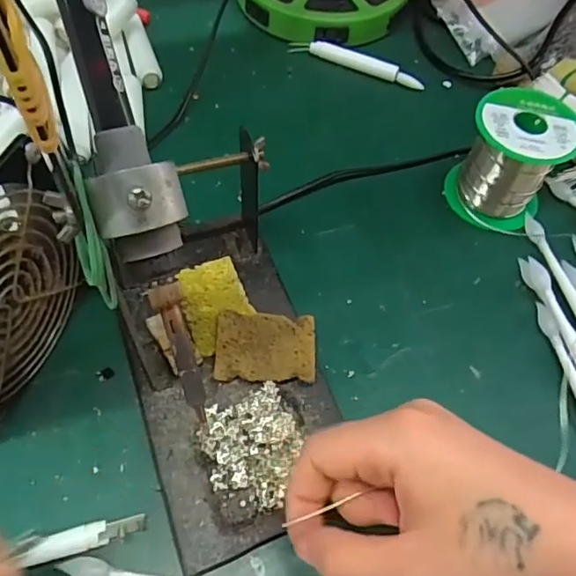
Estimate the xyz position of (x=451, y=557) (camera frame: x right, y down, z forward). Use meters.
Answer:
(0.055, 0.091, 0.181)

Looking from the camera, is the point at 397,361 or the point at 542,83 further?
the point at 542,83

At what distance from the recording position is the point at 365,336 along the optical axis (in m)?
0.332

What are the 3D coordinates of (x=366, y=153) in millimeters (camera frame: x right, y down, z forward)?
(61, -104, 413)

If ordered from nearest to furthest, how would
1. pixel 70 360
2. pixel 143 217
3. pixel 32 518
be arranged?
pixel 143 217 < pixel 32 518 < pixel 70 360

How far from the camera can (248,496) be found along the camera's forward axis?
0.892 ft

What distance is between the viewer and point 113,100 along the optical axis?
179mm

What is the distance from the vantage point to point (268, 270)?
1.110 ft

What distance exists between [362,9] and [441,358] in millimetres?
306

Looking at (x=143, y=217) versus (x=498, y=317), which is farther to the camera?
(x=498, y=317)

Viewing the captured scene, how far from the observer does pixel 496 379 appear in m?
0.323

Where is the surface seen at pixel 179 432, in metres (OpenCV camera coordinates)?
(-0.057, 0.076, 0.282)

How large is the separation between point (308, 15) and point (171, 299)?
346 millimetres

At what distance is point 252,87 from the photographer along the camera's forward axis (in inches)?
17.24

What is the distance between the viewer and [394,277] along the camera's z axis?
353mm

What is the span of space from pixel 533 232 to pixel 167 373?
0.874 feet

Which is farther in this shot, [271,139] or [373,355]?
[271,139]

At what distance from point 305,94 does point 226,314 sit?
0.225 m

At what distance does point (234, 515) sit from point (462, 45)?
16.60 inches

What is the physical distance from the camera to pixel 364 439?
0.202 metres

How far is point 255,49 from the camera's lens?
45.5cm

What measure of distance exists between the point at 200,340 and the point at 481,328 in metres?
0.176

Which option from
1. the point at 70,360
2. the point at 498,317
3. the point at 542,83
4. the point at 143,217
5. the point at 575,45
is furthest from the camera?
the point at 575,45
